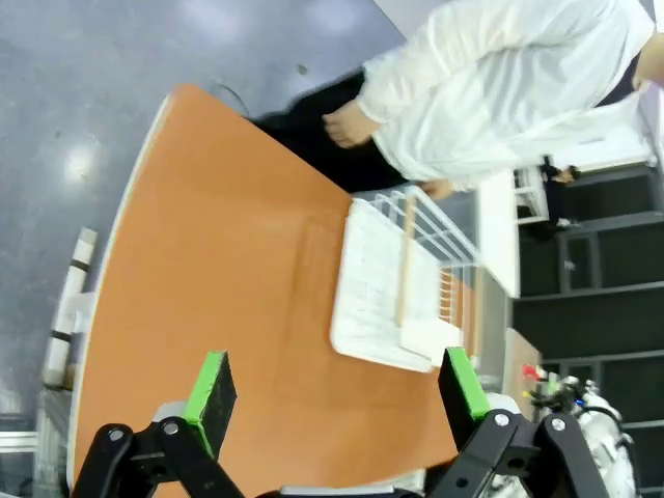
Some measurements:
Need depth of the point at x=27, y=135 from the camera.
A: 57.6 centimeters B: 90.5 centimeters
B: 90.5 centimeters
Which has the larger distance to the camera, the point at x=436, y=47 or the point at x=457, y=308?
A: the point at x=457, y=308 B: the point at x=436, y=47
A: the point at x=457, y=308
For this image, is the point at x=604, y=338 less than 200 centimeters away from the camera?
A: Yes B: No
B: No
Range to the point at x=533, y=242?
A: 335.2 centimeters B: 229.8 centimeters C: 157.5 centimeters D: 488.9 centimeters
D: 488.9 centimeters
